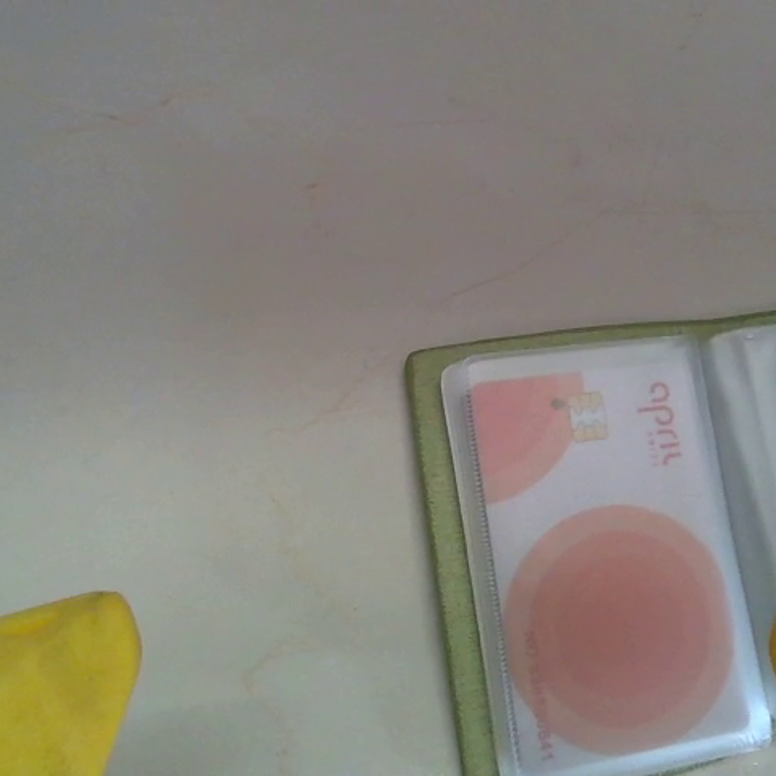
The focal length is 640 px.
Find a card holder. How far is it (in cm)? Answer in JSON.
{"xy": [430, 534], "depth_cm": 15.1}
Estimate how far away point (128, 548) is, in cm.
14.2
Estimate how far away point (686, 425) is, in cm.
15.7
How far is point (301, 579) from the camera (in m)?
0.147
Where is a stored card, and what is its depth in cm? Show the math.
Position in the image: (611, 558)
Edges: (475, 579), (731, 540)
Size in pixels = sqrt((731 - 475)**2 + (579 - 540)**2) = 259 px
True size ~ 6.4 cm
Distance = focal length * true size / size in pixels = 640 * 6.4 / 259 = 15.8 cm
